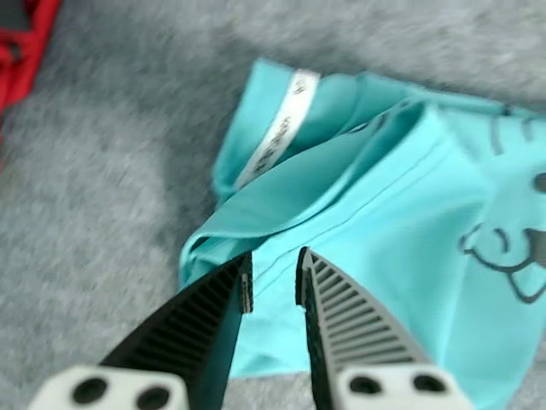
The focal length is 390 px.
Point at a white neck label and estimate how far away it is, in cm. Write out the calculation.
Position in the image: (279, 128)
Edges: (269, 126), (293, 139)
Size in the image = sqrt((293 - 269)**2 + (139 - 126)**2) = 27 px
Actual size ~ 1.1 cm
Depth = focal length * actual size / size in the image = 390 * 1.1 / 27 = 15.9 cm
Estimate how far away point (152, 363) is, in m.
0.081
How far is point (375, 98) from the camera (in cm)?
15.4
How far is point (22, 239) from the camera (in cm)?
18.4
